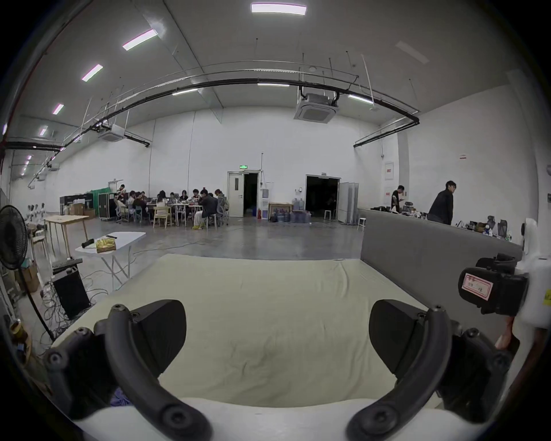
**Let me know the depth of the point at [265, 126].**
21.5 ft

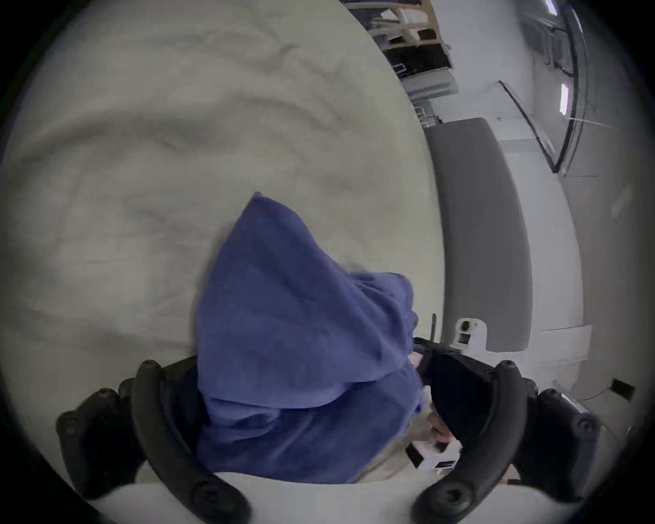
**Let me know the depth of the point at [456, 113].**
15.8 ft

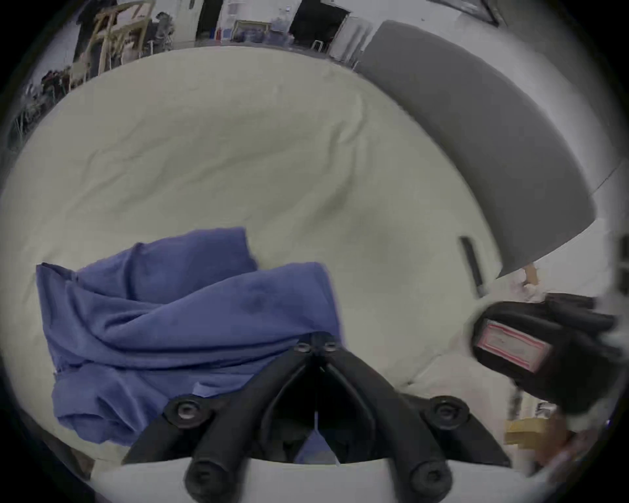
**Let me know the depth of the point at [173, 152].**
0.6 ft

